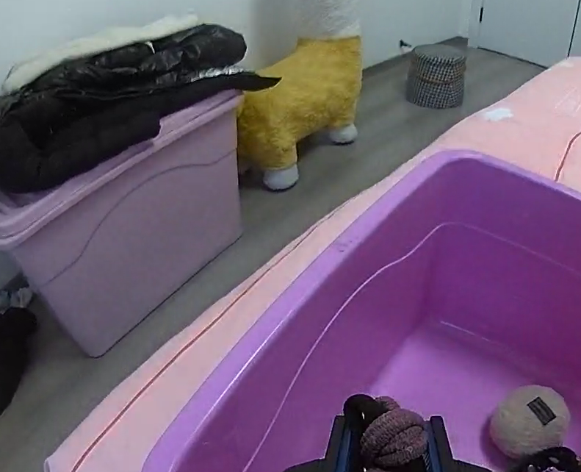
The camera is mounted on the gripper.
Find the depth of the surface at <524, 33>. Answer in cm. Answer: Roughly 247.9 centimetres from the viewpoint.
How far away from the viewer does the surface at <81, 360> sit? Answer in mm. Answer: Roughly 1068 millimetres.
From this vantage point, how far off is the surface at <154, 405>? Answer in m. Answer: Approximately 0.406 metres.
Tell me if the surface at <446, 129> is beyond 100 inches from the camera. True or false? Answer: false
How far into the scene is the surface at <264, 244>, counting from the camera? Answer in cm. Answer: Depth: 131.4 centimetres.
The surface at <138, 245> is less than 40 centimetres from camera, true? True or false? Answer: false
